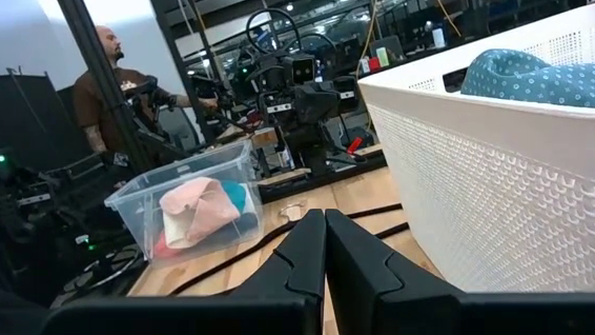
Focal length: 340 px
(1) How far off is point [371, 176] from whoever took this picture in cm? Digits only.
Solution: 71.6
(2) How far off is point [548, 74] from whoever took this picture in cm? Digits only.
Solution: 25.0
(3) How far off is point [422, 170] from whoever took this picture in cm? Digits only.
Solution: 28.1
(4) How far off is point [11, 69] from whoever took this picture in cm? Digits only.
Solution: 293.8
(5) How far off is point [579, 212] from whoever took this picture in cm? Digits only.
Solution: 12.0
